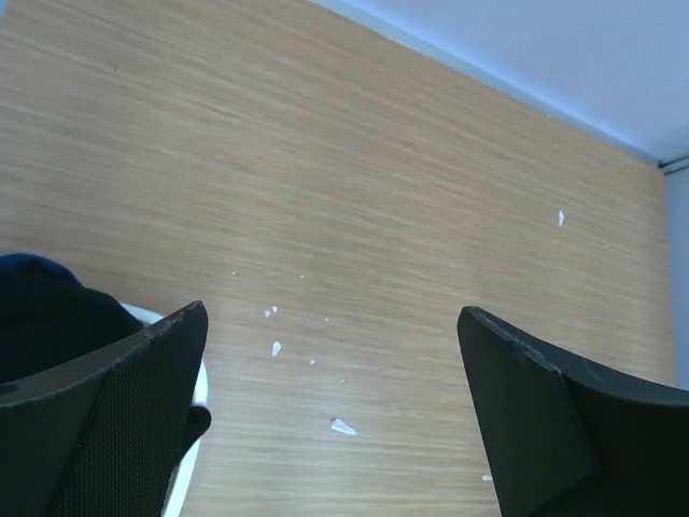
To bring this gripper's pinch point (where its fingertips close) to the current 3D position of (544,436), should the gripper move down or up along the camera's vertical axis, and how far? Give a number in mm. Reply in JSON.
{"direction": "down", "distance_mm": 20}

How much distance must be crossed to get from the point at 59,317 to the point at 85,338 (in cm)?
2.2

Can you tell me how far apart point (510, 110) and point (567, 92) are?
0.393ft

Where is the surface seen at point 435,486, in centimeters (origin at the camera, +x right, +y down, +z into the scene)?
(11.5, 28.8, 53.6)

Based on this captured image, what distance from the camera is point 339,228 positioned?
1.788ft

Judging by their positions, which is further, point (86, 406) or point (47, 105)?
point (47, 105)

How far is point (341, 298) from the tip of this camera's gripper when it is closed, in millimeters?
381

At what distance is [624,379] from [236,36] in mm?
581

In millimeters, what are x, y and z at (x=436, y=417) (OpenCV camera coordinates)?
(120, 206, 554)

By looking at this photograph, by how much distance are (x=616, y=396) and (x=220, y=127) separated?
1.678 feet

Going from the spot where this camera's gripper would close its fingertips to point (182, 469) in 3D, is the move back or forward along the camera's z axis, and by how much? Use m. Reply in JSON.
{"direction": "forward", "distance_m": 0.195}

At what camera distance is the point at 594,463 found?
7.3 centimetres

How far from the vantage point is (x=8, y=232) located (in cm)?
40.1

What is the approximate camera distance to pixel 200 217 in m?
0.476

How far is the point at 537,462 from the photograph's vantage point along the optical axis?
93mm

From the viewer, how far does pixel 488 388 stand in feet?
0.404

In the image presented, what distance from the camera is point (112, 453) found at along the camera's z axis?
0.279 ft

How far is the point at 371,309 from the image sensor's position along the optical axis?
0.543 m

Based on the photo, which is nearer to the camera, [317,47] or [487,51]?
[317,47]

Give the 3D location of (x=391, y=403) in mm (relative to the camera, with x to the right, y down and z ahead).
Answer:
(58, 179, 531)

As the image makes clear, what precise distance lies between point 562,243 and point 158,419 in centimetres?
73.5

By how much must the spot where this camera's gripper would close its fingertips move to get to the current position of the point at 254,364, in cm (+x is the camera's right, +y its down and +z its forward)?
(-9.8, 9.8, 32.3)

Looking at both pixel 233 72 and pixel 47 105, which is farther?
pixel 233 72

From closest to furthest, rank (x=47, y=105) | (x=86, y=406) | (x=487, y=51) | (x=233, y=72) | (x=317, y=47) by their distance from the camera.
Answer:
(x=86, y=406), (x=47, y=105), (x=233, y=72), (x=317, y=47), (x=487, y=51)

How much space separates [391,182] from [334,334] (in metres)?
0.226

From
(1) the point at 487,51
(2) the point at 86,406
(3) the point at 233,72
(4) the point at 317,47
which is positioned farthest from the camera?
(1) the point at 487,51

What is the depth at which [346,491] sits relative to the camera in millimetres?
488
